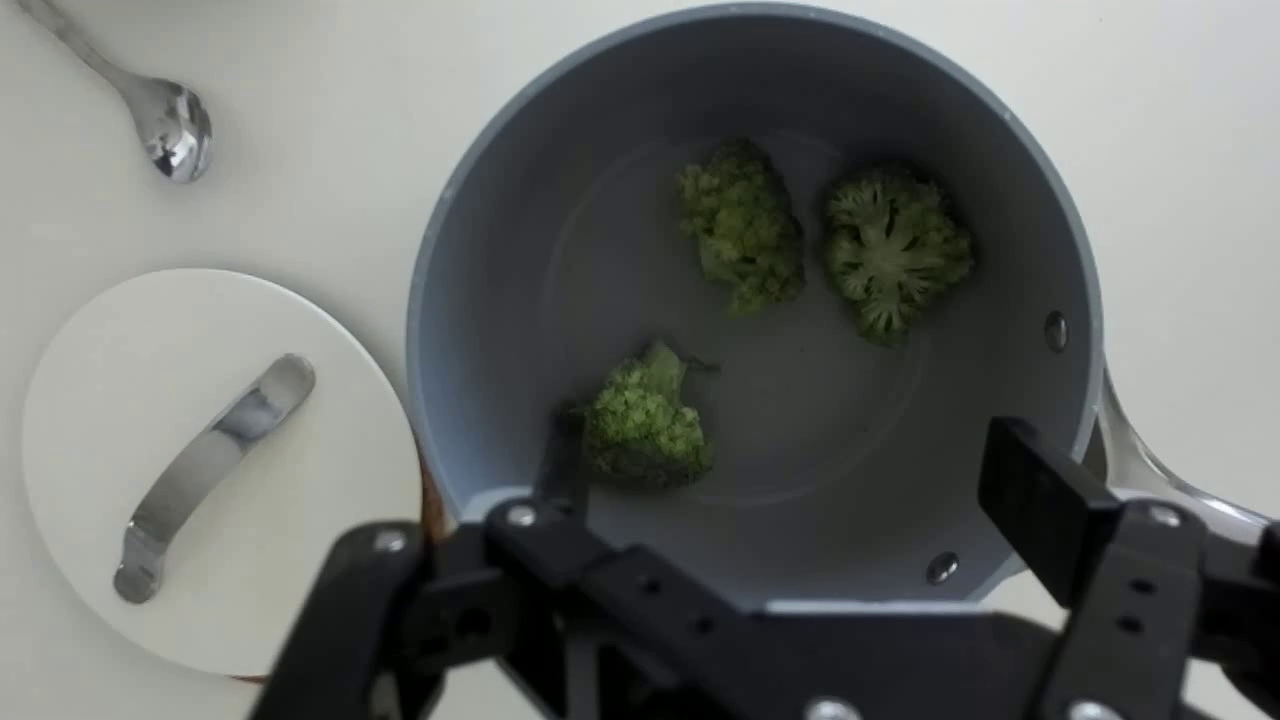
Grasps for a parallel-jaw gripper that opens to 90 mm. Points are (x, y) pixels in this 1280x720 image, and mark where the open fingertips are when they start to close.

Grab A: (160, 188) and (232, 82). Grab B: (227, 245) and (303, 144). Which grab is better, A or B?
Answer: A

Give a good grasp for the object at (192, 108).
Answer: [[145, 162], [224, 82]]

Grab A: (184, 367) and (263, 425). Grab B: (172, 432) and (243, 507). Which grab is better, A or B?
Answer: B

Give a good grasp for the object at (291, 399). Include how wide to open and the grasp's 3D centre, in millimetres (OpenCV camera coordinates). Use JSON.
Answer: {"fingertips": [[170, 440], [244, 502]], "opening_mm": 44, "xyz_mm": [-204, 51, 341]}

